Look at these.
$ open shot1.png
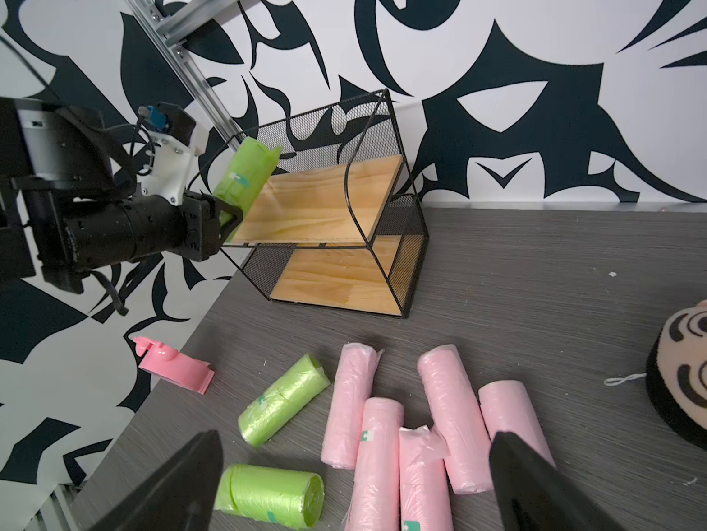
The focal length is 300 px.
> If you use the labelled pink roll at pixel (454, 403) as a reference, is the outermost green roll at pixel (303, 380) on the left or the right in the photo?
left
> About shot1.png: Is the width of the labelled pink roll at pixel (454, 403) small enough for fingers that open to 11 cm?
yes
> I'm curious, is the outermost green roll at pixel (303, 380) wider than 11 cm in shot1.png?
no
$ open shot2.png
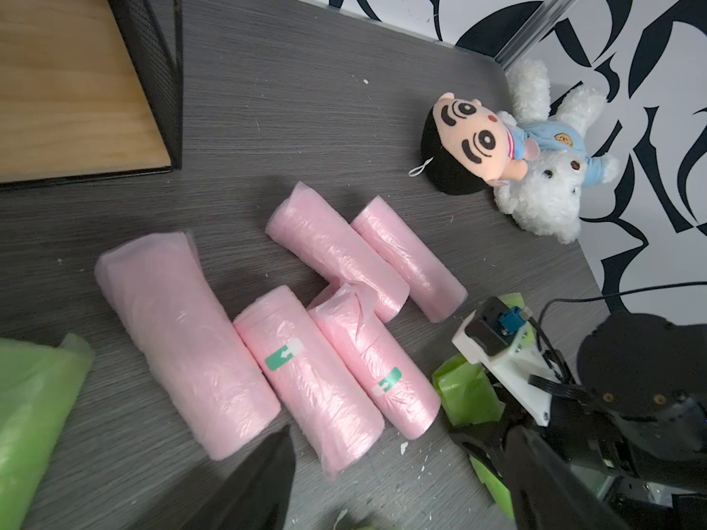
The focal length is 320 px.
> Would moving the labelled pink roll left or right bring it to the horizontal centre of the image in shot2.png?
right
